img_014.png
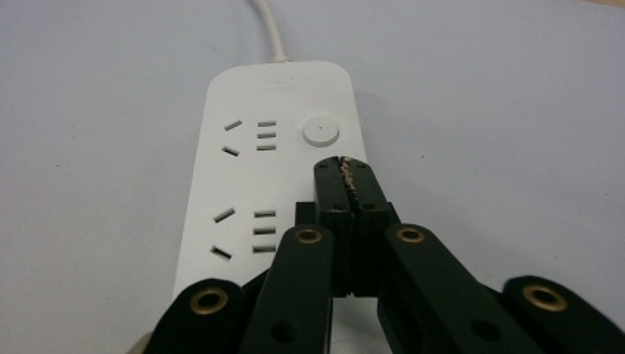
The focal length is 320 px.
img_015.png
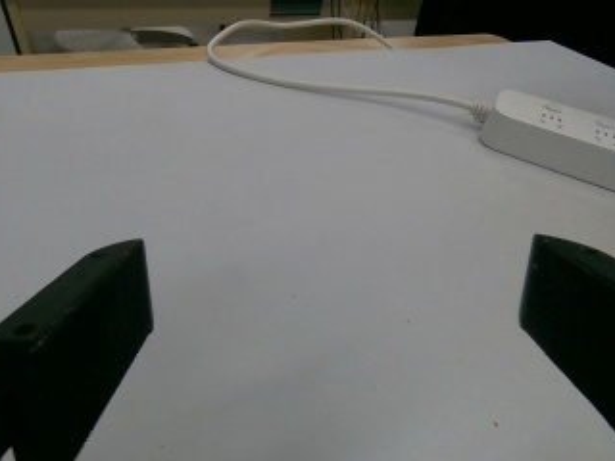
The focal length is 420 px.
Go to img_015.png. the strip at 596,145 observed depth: 315 mm
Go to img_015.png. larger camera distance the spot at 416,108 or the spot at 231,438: The spot at 416,108
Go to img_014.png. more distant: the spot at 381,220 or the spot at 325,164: The spot at 325,164
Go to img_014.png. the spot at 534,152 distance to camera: 158 mm
